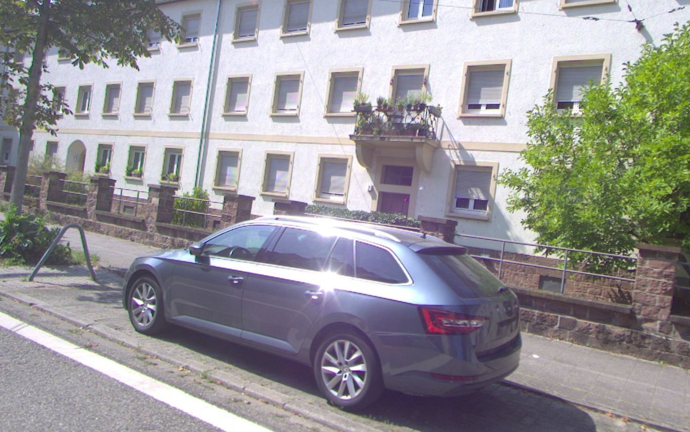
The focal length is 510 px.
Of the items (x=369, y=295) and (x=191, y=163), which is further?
(x=191, y=163)

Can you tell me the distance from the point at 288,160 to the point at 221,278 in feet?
48.0

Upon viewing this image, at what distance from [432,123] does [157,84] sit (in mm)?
14805

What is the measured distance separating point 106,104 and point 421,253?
2680 cm

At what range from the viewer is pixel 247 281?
485cm

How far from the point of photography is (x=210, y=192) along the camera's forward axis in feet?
71.4

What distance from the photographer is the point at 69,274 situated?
356 inches

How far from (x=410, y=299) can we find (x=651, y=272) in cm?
506

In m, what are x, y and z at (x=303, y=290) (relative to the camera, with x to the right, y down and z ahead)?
(-0.36, 0.64, 4.53)

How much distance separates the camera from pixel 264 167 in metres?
20.1

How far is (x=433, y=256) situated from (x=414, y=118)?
1230cm

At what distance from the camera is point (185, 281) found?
217 inches

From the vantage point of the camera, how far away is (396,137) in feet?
51.0

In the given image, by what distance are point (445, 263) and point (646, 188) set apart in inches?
260

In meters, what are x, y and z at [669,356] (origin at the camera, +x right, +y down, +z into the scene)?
(4.54, 1.88, 6.71)

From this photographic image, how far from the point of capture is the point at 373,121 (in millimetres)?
16901

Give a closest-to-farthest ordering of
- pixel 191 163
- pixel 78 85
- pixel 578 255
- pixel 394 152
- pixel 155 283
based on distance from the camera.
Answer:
pixel 155 283, pixel 578 255, pixel 394 152, pixel 191 163, pixel 78 85

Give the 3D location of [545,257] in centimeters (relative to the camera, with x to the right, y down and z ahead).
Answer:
(557, 110, 1358)

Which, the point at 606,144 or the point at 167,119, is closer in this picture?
the point at 606,144

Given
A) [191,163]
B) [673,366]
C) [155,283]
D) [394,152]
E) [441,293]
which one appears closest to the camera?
[441,293]

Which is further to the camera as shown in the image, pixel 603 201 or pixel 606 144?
pixel 606 144

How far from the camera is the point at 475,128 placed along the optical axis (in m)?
15.1

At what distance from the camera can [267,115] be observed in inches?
796
